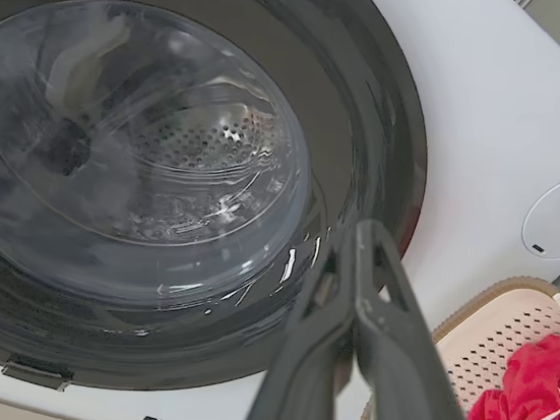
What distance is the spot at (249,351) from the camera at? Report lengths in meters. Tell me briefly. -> Measured from the camera, the spot at (249,351) is 0.538 meters away.
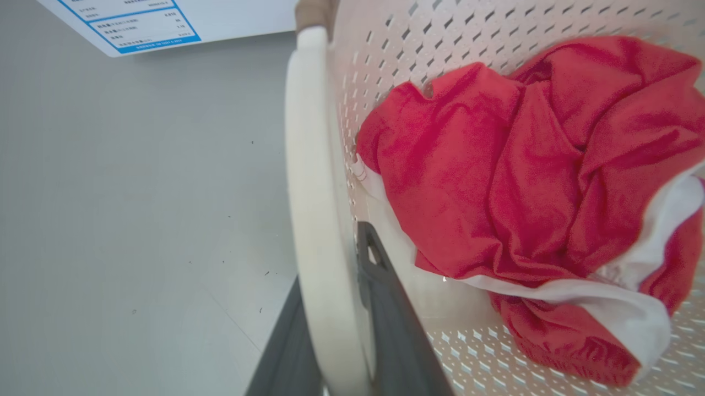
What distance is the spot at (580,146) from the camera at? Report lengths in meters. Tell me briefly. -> Measured from the camera, the spot at (580,146) is 0.156 meters away.
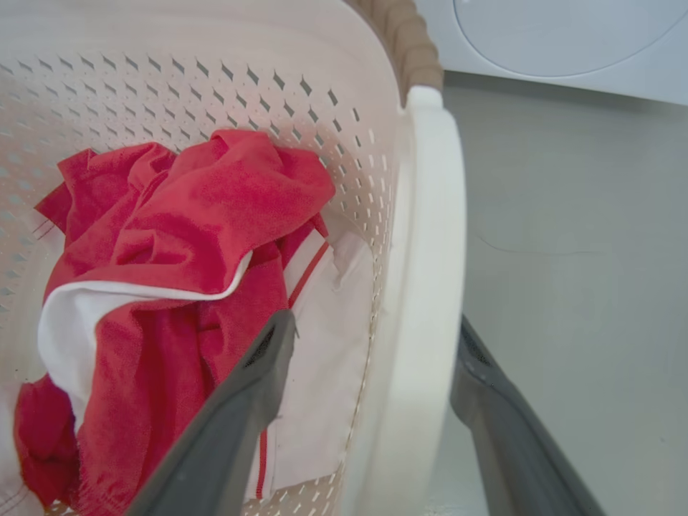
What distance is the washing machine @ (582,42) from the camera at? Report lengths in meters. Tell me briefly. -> Measured from the camera, the washing machine @ (582,42) is 0.167 meters away.
